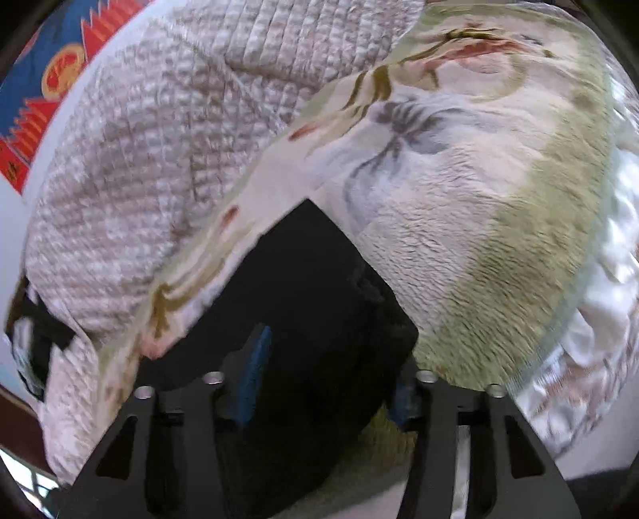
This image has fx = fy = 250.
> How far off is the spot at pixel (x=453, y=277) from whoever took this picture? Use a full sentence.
The camera sees the spot at pixel (x=453, y=277) at a depth of 109 millimeters.
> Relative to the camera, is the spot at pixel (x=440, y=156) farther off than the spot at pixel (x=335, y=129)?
no
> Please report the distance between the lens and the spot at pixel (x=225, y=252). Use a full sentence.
The spot at pixel (x=225, y=252) is at a depth of 299 millimeters.
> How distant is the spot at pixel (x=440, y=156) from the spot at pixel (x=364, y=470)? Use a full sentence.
A string stretched from the spot at pixel (x=364, y=470) to the spot at pixel (x=440, y=156) would measure 190 millimeters.
